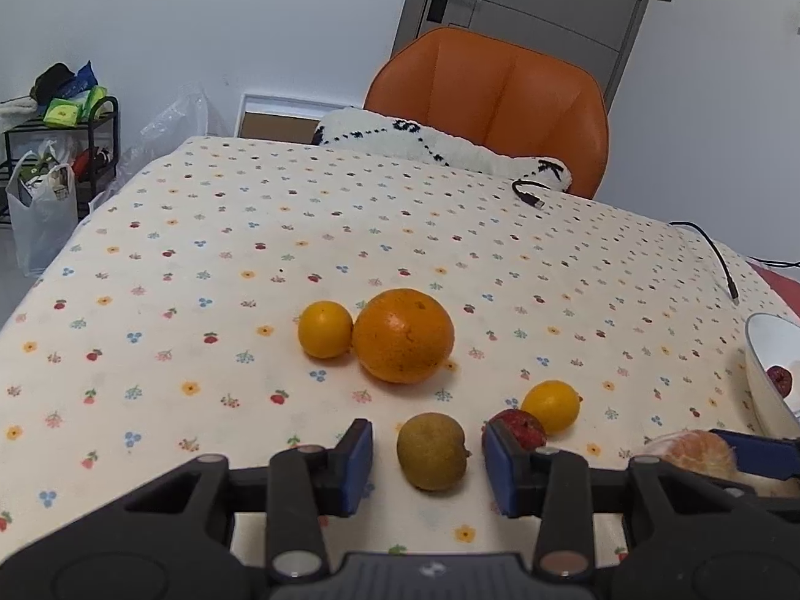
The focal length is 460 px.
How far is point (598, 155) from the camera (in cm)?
77.0
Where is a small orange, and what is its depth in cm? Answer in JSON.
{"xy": [552, 405], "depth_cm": 19.0}
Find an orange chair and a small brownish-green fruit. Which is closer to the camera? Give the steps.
Orange chair: at (498, 97), depth ≈ 84.6 cm
Small brownish-green fruit: at (432, 450), depth ≈ 15.3 cm
Depths: 15.3 < 84.6
Closer to the camera: small brownish-green fruit
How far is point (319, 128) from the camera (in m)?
0.773
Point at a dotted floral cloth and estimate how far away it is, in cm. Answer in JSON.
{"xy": [222, 281], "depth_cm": 22.5}
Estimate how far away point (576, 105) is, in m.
0.791
